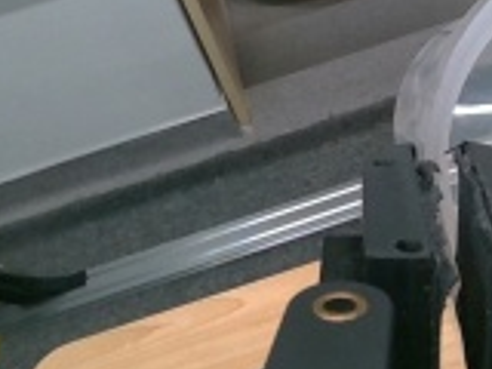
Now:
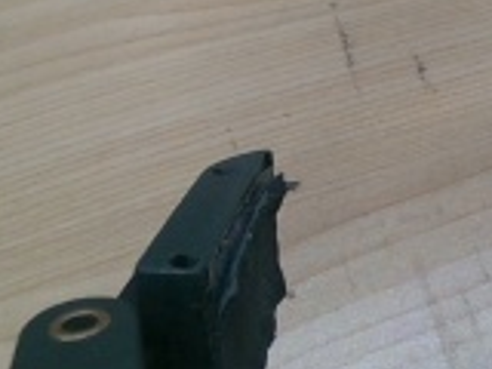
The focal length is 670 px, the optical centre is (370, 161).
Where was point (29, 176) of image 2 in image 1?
out of view
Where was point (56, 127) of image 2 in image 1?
out of view
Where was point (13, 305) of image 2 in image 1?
out of view
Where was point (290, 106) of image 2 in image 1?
out of view
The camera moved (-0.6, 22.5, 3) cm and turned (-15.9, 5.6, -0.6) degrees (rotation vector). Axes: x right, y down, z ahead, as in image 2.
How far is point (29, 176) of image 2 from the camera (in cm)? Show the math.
Match in image 1: out of view, so can't triangulate
Depth ≈ 21.1 cm
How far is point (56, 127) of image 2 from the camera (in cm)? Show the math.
Match in image 1: out of view, so can't triangulate
Depth ≈ 22.0 cm
